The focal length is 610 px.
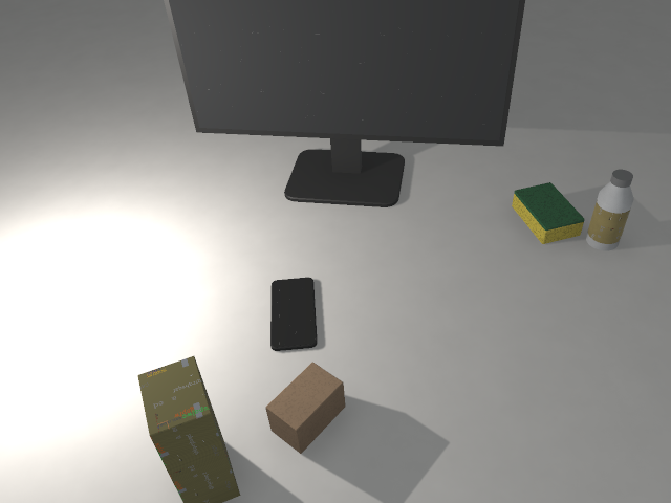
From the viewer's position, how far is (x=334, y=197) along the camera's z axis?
113.7 centimetres

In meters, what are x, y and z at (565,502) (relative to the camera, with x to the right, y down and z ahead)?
(0.266, 0.291, 0.701)

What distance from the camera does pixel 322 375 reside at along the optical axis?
2.571 feet

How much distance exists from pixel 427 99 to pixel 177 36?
1.459 feet

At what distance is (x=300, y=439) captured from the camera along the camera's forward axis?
74.7 cm

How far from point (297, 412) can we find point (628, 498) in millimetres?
398

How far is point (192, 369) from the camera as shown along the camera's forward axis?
651 mm

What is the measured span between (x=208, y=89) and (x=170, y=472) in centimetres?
70.8

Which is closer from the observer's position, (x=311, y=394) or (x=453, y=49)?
(x=311, y=394)

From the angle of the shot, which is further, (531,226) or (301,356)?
(531,226)

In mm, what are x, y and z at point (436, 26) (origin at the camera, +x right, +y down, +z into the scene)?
(160, -355, 958)

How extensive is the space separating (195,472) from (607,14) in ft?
5.43

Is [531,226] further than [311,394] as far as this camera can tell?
Yes

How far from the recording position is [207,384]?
0.85m

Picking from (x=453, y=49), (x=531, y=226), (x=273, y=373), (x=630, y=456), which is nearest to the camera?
(x=630, y=456)

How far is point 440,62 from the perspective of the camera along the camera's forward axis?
996 mm

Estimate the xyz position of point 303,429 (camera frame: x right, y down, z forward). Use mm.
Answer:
(-39, 217, 741)

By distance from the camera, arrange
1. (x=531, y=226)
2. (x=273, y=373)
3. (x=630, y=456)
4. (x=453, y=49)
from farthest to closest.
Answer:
(x=531, y=226) > (x=453, y=49) > (x=273, y=373) > (x=630, y=456)

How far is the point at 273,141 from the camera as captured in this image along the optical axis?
1.31 m

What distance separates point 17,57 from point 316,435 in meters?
1.52

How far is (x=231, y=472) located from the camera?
0.69 metres

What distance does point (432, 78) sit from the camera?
3.337 ft

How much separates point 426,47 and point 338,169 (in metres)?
0.30
